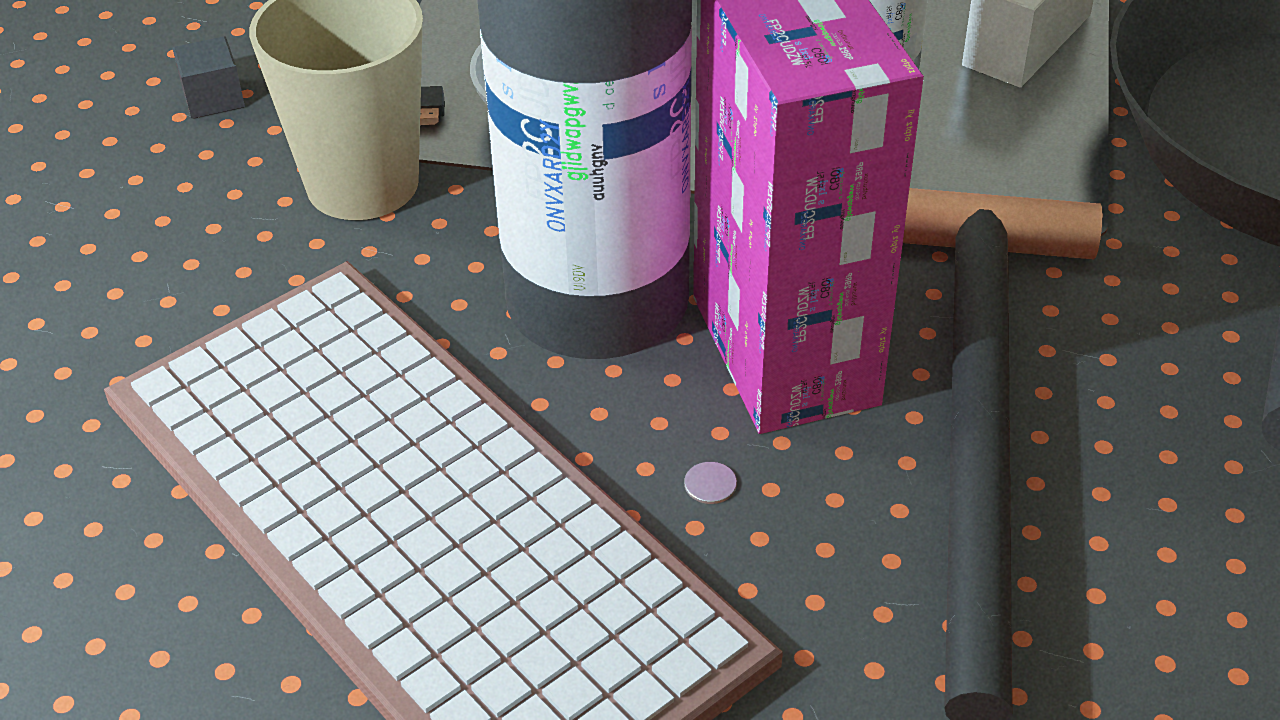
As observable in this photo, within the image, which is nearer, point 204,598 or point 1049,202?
point 204,598

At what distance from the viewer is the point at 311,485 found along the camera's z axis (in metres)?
0.710

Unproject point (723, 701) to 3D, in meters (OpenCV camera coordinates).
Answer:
(0.032, 0.129, 0.643)

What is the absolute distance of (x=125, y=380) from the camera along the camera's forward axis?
76.0cm

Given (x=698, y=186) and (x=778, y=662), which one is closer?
(x=778, y=662)

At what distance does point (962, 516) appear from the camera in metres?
0.684

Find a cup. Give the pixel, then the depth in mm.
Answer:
[350,108], 794 mm

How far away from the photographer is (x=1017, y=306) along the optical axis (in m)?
0.806

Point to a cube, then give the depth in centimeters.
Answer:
(208, 77), 90.4 centimeters

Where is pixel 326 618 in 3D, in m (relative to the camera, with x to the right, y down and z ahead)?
(-0.123, 0.101, 0.666)

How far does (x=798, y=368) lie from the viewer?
0.727 m

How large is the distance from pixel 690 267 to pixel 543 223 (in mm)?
117

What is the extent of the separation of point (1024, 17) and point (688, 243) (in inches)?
9.72

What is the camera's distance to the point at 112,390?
755 millimetres

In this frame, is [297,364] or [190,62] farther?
[190,62]

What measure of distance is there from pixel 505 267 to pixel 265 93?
23.3 cm

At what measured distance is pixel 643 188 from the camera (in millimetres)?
721

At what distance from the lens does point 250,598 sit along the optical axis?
69.0 cm

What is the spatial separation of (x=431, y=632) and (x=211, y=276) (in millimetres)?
260
